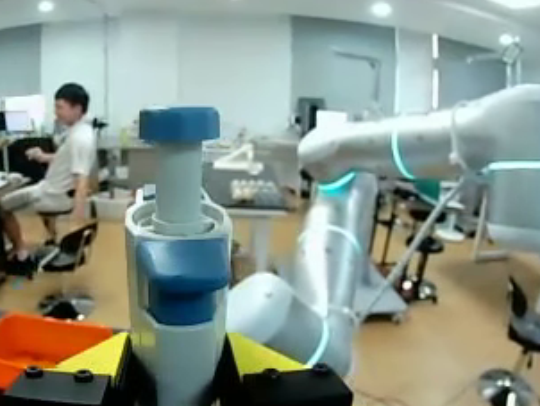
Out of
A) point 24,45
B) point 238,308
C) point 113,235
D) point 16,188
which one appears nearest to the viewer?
point 238,308

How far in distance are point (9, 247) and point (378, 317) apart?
269.7cm

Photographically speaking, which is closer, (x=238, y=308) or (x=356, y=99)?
(x=238, y=308)

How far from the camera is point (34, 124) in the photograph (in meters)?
4.865

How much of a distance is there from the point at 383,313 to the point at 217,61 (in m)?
4.041

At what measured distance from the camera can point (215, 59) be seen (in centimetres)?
501.3

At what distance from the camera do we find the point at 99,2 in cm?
394.5

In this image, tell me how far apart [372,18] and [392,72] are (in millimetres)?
882

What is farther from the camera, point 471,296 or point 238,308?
point 471,296

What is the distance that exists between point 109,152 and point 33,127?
1.968 m

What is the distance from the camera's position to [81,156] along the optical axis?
2204 millimetres

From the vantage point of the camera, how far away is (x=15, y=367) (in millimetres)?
484

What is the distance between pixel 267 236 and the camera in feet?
6.290

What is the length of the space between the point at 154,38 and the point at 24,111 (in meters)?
2.335

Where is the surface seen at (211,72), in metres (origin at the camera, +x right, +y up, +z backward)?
(-0.757, 1.823, -5.053)

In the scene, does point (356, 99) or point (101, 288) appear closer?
point (101, 288)

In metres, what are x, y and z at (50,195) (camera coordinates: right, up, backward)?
(-1.484, 0.044, -2.289)

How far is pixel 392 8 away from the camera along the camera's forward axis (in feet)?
13.640

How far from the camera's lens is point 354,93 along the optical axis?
5399 millimetres

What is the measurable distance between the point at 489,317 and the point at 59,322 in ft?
8.941

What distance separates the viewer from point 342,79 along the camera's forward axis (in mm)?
5328

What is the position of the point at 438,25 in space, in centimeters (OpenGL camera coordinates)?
(258.4, 243.4, -468.5)

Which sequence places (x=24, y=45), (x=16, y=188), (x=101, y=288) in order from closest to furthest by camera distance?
(x=16, y=188) < (x=101, y=288) < (x=24, y=45)
